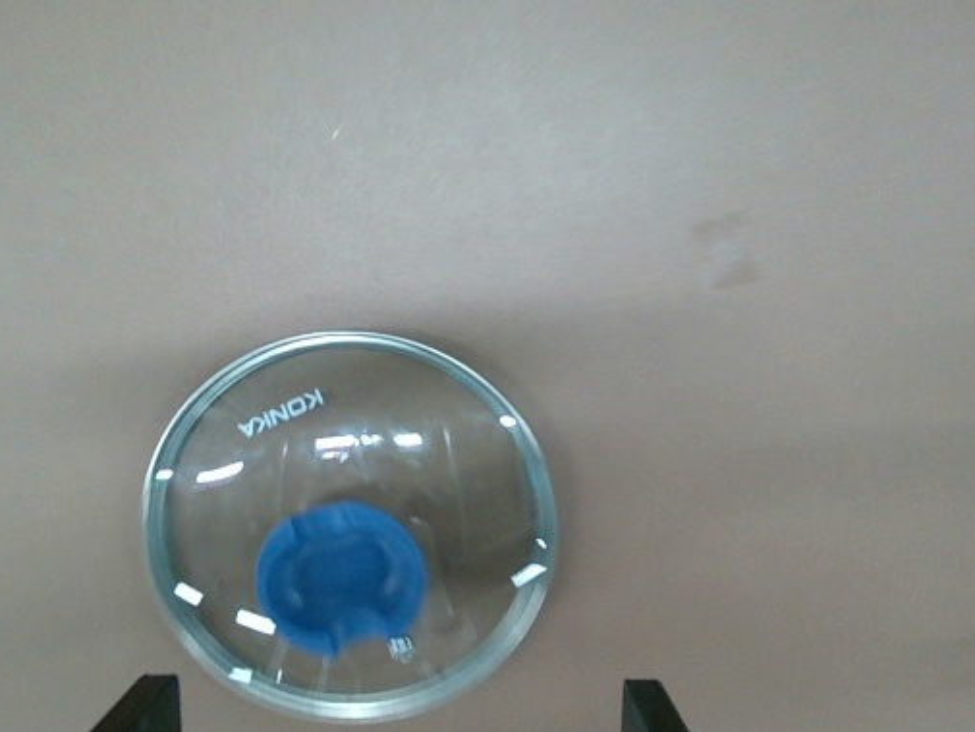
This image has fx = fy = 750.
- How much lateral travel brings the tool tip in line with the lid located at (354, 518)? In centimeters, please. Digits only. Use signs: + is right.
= -2.4
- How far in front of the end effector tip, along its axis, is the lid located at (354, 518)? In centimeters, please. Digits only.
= 9.9
